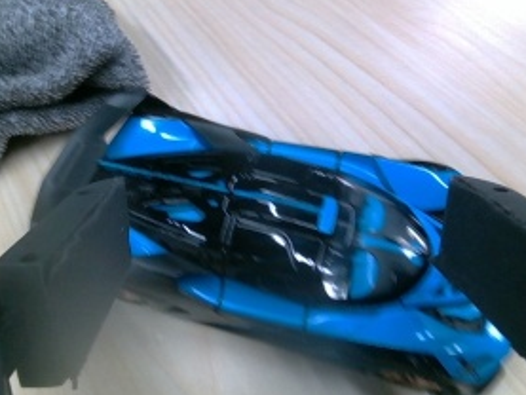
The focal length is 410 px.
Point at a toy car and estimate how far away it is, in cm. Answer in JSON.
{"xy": [285, 230], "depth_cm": 11.6}
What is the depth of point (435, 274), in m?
0.118
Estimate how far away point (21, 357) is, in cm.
6.5
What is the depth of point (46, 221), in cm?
7.5
